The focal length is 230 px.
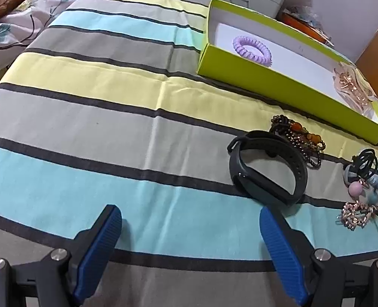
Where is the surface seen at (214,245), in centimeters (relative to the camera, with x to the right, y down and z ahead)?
(1.5, 5.5, 13.0)

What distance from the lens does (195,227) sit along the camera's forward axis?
133mm

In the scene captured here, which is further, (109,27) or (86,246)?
(109,27)

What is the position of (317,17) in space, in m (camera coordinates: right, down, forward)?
(0.779, -0.822, 1.056)

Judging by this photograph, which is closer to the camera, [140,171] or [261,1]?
[140,171]

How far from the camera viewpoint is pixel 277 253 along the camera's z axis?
0.090 m

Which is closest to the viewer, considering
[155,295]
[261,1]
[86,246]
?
[86,246]

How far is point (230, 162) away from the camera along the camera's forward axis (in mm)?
159

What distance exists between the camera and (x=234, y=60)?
0.188 metres

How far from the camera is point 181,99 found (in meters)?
0.185

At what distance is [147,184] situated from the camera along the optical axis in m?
0.140

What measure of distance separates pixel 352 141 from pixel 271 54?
155mm

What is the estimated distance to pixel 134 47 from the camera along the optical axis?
210 millimetres

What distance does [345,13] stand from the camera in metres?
0.979

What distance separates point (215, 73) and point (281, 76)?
6.2cm

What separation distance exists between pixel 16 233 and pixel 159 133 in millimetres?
117

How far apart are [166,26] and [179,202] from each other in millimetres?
213
